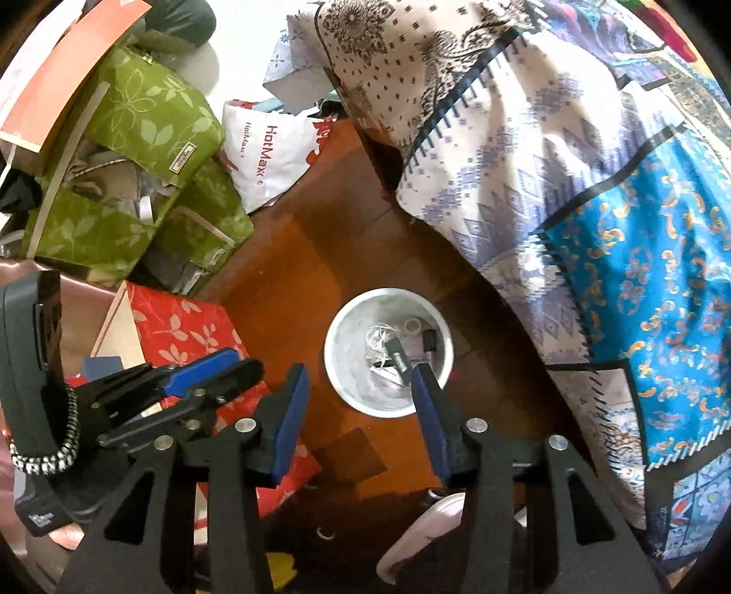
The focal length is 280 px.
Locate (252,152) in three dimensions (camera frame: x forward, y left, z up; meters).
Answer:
(0.610, 0.265, 0.380)

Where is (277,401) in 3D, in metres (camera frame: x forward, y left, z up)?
(0.092, 0.028, -0.035)

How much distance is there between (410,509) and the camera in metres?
0.493

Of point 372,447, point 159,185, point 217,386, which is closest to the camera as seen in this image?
point 217,386

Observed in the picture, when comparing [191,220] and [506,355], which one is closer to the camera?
[506,355]

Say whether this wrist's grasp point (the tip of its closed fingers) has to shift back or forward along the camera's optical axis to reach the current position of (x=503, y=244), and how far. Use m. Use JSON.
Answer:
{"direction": "forward", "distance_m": 0.070}

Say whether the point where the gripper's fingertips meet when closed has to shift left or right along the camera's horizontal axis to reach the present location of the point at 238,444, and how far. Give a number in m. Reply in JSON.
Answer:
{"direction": "left", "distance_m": 0.034}

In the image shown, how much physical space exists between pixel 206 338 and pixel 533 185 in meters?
0.637

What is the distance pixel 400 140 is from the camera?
0.227 metres

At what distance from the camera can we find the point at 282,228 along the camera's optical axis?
0.725 m

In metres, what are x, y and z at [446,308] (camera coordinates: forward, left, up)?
(0.561, -0.185, -0.012)

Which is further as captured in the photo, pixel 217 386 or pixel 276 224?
pixel 276 224

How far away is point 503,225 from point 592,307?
0.092m

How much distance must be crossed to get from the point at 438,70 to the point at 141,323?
0.569m

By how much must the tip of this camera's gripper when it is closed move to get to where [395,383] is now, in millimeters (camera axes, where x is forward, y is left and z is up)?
(405, -74, -121)

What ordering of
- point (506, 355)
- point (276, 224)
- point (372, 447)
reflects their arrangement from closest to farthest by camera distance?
point (506, 355)
point (372, 447)
point (276, 224)

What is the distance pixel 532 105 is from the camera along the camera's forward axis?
0.119m

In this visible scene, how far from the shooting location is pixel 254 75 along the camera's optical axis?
2.093ft

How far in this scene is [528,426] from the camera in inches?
18.06

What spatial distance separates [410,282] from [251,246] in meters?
0.454

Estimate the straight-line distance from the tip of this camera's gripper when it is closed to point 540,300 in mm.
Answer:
164

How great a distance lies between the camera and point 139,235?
427mm

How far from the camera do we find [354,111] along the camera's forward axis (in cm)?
31.7

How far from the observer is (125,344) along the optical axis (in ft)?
1.312

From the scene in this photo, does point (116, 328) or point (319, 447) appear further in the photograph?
point (319, 447)

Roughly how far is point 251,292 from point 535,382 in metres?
0.717

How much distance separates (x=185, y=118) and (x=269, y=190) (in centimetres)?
38.2
